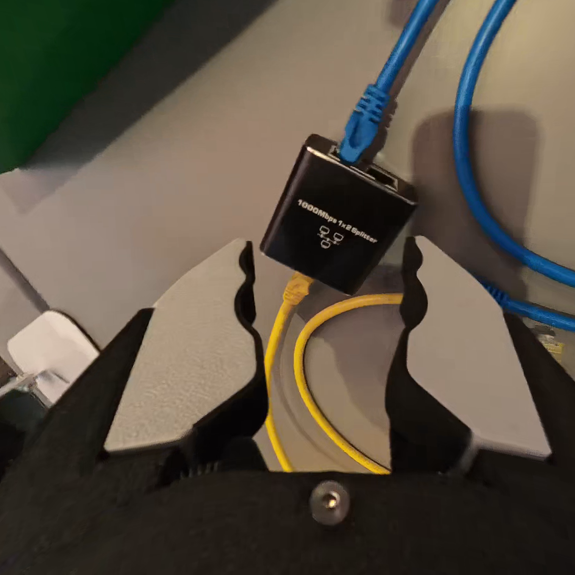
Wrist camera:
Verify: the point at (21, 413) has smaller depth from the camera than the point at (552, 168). no
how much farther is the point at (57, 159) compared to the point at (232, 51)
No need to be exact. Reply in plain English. by 4 in
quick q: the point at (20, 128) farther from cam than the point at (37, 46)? yes
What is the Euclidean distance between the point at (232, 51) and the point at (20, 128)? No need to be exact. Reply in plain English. Somewhere around 5 in.
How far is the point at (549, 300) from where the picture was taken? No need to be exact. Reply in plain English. I'd estimate 6 in.
